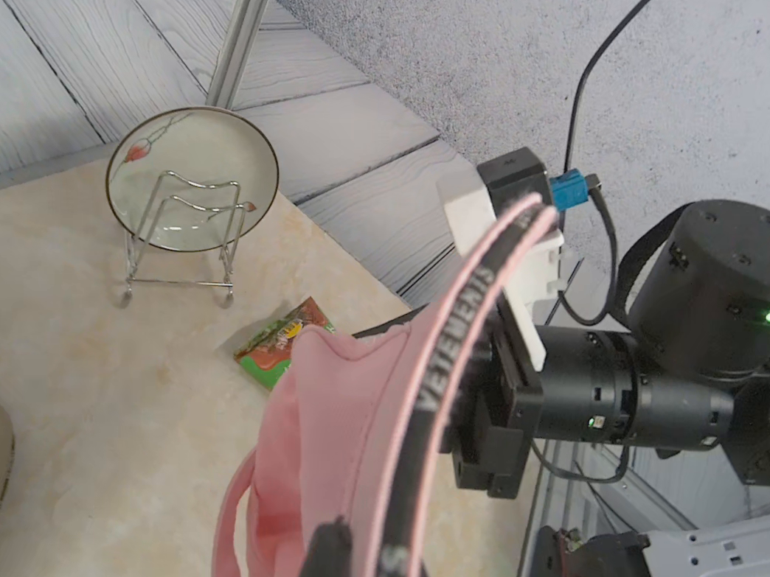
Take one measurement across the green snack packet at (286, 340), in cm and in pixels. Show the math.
True span ≈ 11.0 cm
Edge pixels: (250, 374), (320, 309)
Apparent span = √((320 − 250)² + (374 − 309)²) = 96 px
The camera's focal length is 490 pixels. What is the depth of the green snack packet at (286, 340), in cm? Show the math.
Depth = focal length × true span / apparent span = 490 × 11.0 / 96 = 56.1 cm
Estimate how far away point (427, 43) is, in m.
0.657
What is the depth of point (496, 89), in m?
0.642
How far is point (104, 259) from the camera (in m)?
0.547
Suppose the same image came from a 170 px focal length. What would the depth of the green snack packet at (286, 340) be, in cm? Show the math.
Depth = focal length × true span / apparent span = 170 × 11.0 / 96 = 19.5 cm
